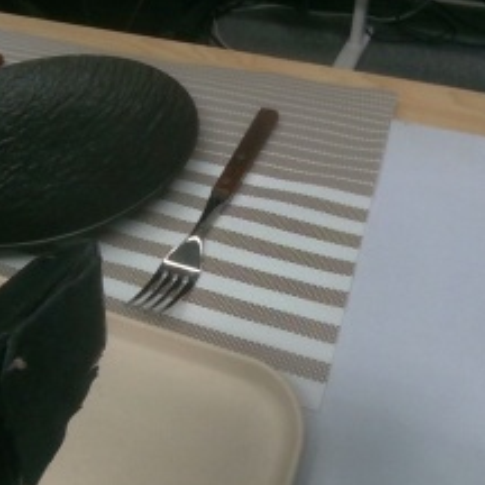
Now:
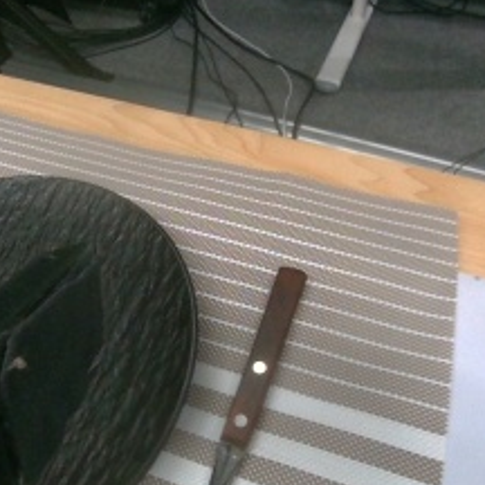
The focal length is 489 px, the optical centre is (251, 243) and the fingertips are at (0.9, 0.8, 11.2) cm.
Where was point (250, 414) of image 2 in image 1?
[230, 181]
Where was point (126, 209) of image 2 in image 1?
[150, 71]
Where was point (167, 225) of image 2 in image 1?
[179, 82]
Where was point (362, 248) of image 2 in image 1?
[321, 106]
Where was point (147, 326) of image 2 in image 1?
[162, 133]
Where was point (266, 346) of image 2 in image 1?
[245, 151]
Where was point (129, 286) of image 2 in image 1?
[151, 113]
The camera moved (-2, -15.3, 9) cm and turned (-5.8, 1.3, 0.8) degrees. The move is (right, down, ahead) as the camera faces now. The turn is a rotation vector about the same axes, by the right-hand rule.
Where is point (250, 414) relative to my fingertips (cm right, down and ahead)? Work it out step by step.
Same point in image 1: (230, 181)
Lens distortion: small
Corrected for the turn = (230, 181) rotated by (5.8, -1.3, -0.8) degrees = (217, 130)
Shift in y = 130 − 414 = -284 px
Pixels from centre = 130 − 243 = -113 px
Depth = (focal length × move down − pixels from centre × move ahead) / shift = (489 × (-15.3) − (-113) × 9) / (-284) = (-7481.7 − (-1017)) / (-284) = -6464.7 / (-284) = 22.8 cm
Right of the camera = (x − centre x) × depth / focal length = (250 − 251) × 22.8 / 489 = 0.0 cm
Down from the camera = (y − centre y) × depth / focal length = (414 − 243) × 22.8 / 489 = 8.0 cm
Offset = (right, down, depth) − fingertips = (0.0, 8.0, 22.8) − (0.9, 0.8, 11.2) = (-0.9, 7.2, 11.6) cm
Is that point where the fingertips would close? no
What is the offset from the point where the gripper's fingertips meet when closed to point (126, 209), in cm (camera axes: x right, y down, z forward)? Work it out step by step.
Same point in image 1: (150, 71)
Lens distortion: small
Corrected for the turn = (150, 71) rotated by (5.8, -1.3, -0.8) degrees = (131, 14)
Shift in y = 14 − 209 = -195 px
Pixels from centre = 14 − 243 = -229 px
Depth = (focal length × move down − pixels from centre × move ahead) / shift = (489 × (-15.3) − (-229) × 9) / (-195) = (-7481.7 − (-2061)) / (-195) = -5420.7 / (-195) = 27.8 cm
Right of the camera = (x − centre x) × depth / focal length = (126 − 251) × 27.8 / 489 = -7.1 cm
Down from the camera = (y − centre y) × depth / focal length = (209 − 243) × 27.8 / 489 = -1.9 cm
Offset = (right, down, depth) − fingertips = (-7.1, -1.9, 27.8) − (0.9, 0.8, 11.2) = (-8.0, -2.7, 16.6) cm
Is that point where the fingertips would close? no
